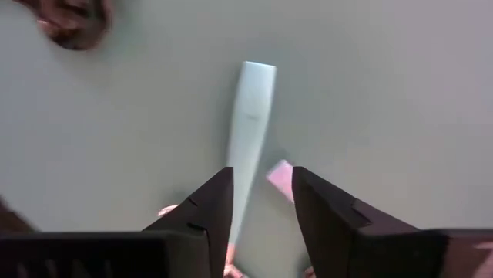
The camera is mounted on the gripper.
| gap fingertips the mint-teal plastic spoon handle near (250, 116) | 0.05m |
